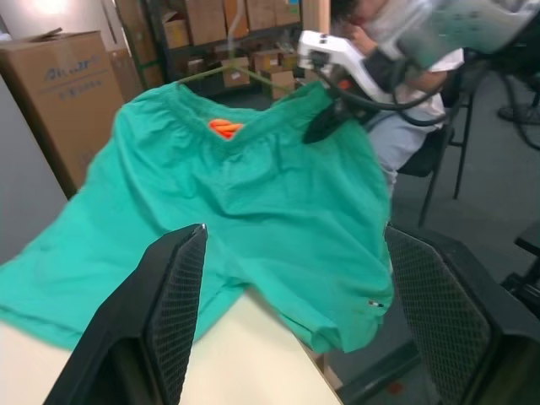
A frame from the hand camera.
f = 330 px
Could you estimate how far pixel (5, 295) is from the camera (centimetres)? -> 34.8
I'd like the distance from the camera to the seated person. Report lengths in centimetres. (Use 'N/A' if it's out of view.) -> 102.7
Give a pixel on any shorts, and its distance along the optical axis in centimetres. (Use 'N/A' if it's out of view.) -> (252, 194), 40.8 centimetres
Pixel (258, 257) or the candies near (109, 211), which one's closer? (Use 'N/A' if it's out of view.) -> N/A
